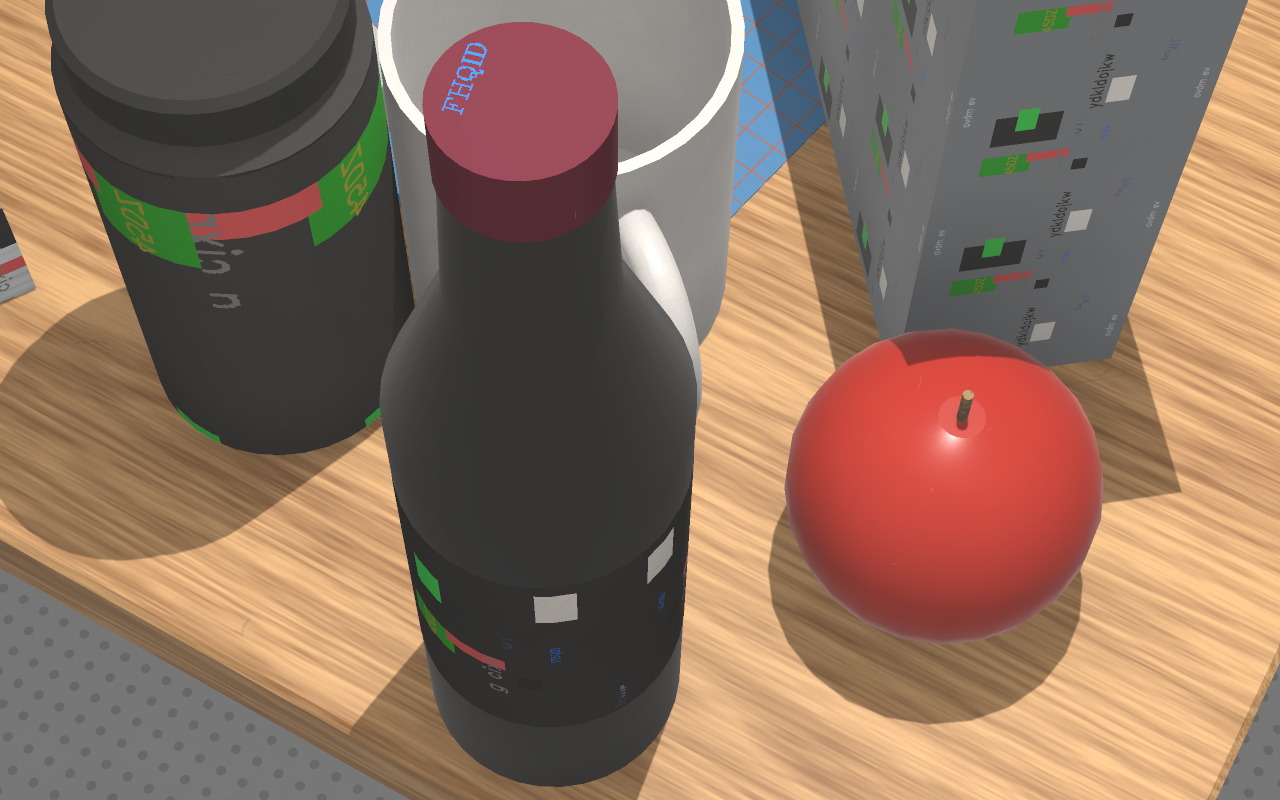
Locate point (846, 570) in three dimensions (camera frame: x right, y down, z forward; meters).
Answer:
(0.047, 0.039, 0.518)

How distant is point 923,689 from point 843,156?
5.85 inches

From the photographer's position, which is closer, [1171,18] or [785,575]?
[1171,18]

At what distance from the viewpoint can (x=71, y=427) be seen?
1.911ft

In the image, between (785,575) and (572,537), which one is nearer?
(572,537)

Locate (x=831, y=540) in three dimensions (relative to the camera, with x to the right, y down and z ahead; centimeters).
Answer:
(4.3, 3.2, 51.7)

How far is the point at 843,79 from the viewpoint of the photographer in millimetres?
596

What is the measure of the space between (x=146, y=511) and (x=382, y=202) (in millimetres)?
112

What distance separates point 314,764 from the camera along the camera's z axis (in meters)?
1.237

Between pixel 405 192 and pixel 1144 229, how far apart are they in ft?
0.574

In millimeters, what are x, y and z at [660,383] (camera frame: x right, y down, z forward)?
(4, -3, 413)

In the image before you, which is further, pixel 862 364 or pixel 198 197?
pixel 862 364

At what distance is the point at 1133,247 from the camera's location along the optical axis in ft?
1.788

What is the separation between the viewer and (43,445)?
1.903 feet

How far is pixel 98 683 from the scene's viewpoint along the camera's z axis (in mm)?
1258

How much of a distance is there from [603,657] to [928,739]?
0.353ft

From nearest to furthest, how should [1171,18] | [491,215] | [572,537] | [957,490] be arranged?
[491,215] → [572,537] → [1171,18] → [957,490]

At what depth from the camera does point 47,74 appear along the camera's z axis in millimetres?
636

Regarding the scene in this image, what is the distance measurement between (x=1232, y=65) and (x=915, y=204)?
0.518 ft

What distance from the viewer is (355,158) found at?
488 millimetres

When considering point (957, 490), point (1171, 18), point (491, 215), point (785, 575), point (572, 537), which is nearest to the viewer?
point (491, 215)

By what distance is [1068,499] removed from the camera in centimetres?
51.1

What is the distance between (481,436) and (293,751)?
0.873 m
